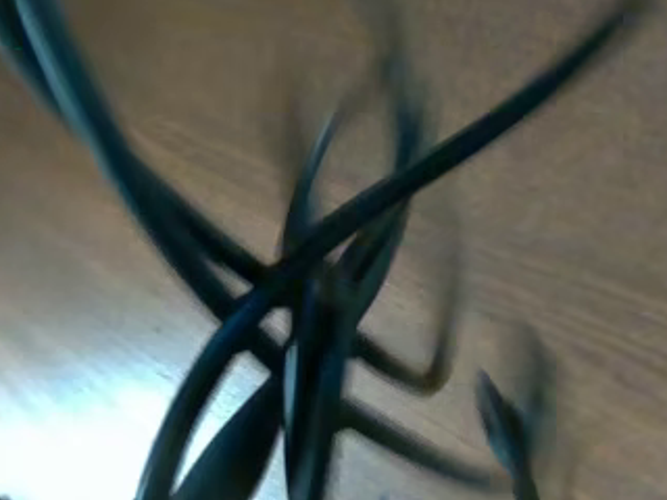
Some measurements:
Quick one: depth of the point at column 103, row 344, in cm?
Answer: 50.3 cm.
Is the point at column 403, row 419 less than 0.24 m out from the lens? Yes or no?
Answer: No.
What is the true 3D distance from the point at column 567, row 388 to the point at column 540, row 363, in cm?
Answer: 1.7 cm.
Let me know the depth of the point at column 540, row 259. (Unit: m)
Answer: 0.346 m.
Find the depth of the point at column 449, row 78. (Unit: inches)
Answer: 15.5 in.
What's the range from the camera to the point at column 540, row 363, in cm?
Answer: 33.6 cm.
